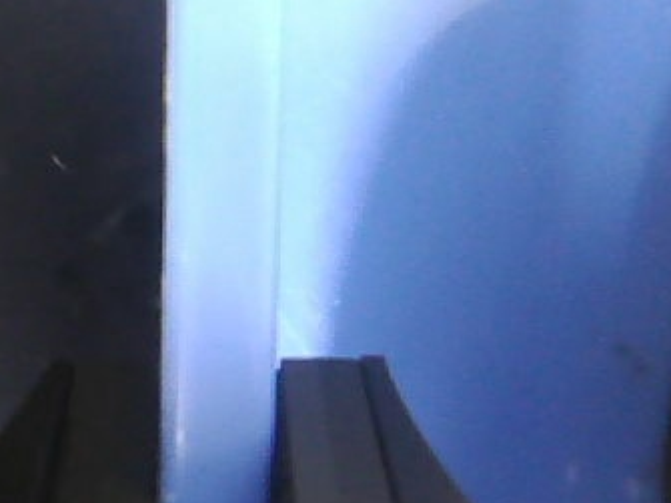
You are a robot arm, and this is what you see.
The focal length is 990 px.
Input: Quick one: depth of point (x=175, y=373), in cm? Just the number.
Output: 9.7
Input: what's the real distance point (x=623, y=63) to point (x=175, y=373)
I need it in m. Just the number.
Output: 0.138
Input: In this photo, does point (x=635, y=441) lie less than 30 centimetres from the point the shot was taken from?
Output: Yes.
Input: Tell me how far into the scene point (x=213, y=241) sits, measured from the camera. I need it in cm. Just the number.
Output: 10.0
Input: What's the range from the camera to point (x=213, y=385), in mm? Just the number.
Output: 98
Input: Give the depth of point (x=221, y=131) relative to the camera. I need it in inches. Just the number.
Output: 4.0
